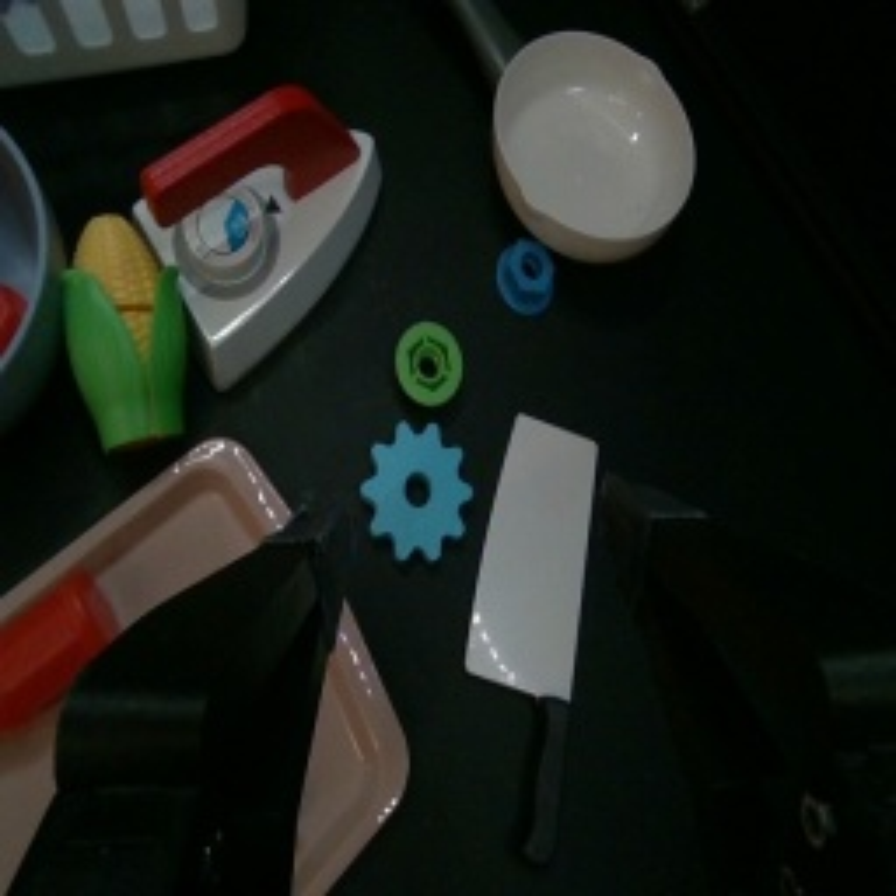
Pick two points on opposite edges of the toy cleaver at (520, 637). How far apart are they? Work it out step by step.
True span ~ 5.1 cm
Endpoints: (471, 632), (576, 643)
Span in pixels = sqrt((576 - 471)**2 + (643 - 632)**2) = 106 px
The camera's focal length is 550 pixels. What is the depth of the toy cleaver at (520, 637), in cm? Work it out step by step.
Distance = focal length * true span / span in pixels = 550 * 5.1 / 106 = 26.5 cm
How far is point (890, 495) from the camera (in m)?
0.318
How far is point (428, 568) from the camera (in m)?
0.260
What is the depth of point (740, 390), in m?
0.319
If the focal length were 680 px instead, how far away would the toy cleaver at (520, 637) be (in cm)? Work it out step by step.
Distance = focal length * true span / span in pixels = 680 * 5.1 / 106 = 32.7 cm
